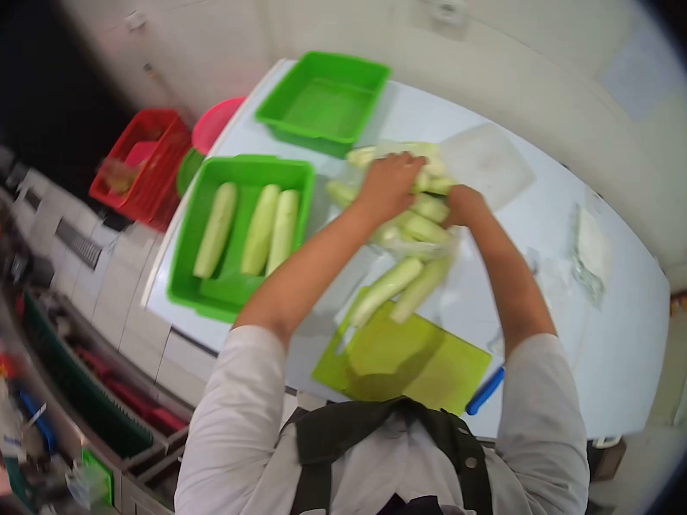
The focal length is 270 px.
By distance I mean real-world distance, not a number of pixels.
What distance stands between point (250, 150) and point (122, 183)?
3.235 ft

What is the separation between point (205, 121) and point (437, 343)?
3.474 feet

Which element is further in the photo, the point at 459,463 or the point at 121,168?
the point at 121,168

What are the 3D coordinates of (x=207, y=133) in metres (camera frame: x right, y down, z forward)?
(-0.516, -0.482, 0.839)

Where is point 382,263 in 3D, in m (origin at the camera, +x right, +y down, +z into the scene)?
(0.078, 0.012, 0.526)

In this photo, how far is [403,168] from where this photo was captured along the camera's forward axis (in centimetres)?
37.3

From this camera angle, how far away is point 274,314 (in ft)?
0.97

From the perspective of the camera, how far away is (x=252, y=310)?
0.29 meters

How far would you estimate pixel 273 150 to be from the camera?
24.10 inches

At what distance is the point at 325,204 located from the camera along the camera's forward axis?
547 millimetres

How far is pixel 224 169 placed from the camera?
0.49 metres

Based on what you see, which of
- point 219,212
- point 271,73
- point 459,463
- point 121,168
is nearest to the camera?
point 459,463

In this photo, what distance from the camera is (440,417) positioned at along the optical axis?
27.6cm

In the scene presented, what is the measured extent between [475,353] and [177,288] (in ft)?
1.96

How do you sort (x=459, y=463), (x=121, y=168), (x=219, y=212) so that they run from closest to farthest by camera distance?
1. (x=459, y=463)
2. (x=219, y=212)
3. (x=121, y=168)

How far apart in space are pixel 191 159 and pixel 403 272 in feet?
3.55

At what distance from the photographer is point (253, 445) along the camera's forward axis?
17.9 centimetres

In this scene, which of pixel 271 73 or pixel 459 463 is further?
pixel 271 73

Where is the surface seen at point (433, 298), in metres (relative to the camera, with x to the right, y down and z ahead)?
(0.178, 0.080, 0.502)

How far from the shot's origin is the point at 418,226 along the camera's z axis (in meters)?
0.49

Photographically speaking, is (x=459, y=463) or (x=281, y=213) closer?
(x=459, y=463)

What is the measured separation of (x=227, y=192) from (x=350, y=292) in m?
0.32

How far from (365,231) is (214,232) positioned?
0.31 meters
